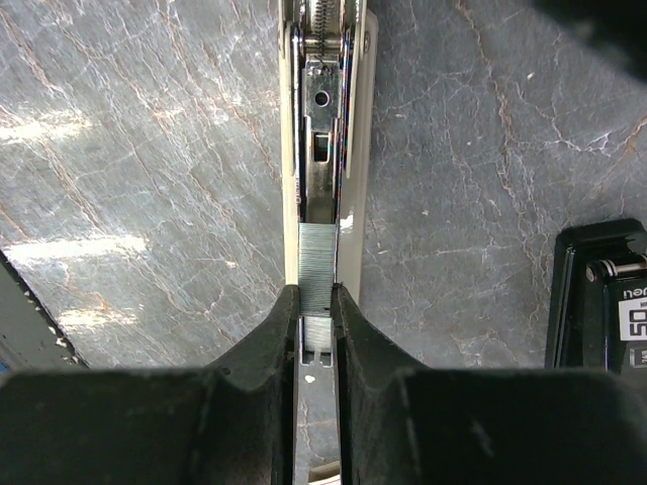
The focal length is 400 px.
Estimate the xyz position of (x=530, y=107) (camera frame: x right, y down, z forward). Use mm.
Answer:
(75, -48, 140)

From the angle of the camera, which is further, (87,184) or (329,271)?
(87,184)

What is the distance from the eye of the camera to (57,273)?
21.4 cm

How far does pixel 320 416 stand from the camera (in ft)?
0.901

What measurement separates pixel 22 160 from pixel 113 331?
113mm

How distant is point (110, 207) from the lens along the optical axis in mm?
184

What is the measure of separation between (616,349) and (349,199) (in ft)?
0.396

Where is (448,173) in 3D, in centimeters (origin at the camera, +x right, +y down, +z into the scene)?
(5.1, -2.8, 15.8)

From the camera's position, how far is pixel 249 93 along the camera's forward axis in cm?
14.7

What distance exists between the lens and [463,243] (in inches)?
6.97

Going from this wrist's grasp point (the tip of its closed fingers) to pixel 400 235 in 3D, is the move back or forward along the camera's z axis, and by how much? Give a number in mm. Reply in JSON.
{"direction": "forward", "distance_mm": 29}

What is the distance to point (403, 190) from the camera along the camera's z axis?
0.540 feet

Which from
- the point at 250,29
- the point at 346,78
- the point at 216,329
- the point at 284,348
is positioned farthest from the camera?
the point at 216,329

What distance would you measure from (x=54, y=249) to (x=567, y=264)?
0.247m

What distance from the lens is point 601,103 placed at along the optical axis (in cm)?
13.7

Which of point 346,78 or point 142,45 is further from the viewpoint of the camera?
point 142,45

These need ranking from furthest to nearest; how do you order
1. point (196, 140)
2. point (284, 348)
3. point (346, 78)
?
point (196, 140) → point (346, 78) → point (284, 348)

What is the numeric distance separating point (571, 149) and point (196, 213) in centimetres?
15.7

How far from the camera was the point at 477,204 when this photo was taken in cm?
16.5

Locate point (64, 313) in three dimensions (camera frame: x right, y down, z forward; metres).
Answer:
(-0.153, 0.042, 0.233)

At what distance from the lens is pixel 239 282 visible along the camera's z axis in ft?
0.671

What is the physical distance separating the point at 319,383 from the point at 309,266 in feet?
0.455

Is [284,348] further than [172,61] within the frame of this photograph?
No

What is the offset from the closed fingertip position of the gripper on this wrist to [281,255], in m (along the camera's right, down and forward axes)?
(-0.017, -0.012, 0.042)

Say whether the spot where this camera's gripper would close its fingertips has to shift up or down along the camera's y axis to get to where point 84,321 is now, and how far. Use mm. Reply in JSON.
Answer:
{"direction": "down", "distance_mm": 29}

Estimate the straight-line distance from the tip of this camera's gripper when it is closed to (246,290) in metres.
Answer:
0.070

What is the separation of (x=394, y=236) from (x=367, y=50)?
0.268ft
